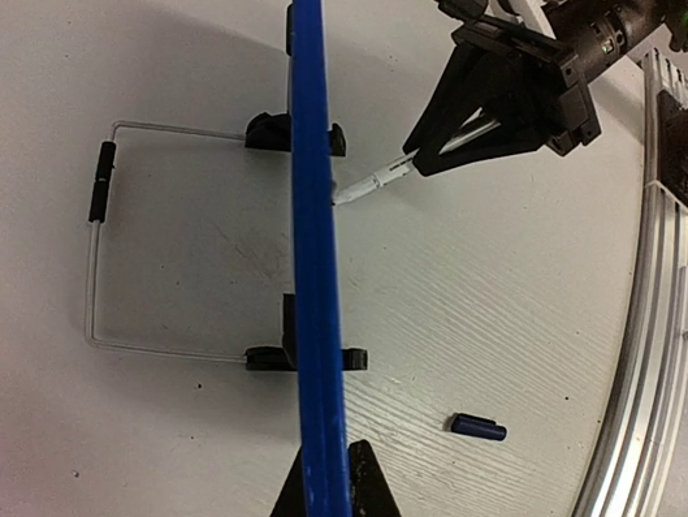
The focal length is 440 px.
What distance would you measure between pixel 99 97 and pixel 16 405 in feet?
0.753

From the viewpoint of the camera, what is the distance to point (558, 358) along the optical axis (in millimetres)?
325

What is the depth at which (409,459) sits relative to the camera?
26.9cm

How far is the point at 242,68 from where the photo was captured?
331mm

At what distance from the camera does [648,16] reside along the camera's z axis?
0.674ft

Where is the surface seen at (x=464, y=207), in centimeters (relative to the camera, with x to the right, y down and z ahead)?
(9.7, -4.0, 34.4)

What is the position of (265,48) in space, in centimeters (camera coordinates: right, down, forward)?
(-6.7, -17.7, 34.3)

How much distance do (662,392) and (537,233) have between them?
0.665ft

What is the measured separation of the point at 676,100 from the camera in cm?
50.4

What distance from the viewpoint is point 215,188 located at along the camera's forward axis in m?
0.292

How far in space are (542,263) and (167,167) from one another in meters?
0.306

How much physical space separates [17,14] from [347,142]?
339 mm

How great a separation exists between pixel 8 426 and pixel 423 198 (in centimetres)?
33.4

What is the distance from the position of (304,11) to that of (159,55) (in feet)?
1.014

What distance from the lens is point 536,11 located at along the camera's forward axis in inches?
7.81

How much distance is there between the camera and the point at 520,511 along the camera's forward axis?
275mm

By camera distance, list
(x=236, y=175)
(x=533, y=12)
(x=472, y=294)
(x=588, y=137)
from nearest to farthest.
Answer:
(x=533, y=12)
(x=588, y=137)
(x=236, y=175)
(x=472, y=294)

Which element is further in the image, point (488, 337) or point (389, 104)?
point (389, 104)

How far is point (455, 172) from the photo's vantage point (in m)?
0.354

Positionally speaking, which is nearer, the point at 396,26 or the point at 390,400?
the point at 390,400

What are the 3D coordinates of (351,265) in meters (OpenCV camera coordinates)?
(0.005, 0.004, 0.302)

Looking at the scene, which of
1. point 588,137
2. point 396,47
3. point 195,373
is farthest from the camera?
point 396,47

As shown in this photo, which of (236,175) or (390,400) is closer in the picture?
(390,400)
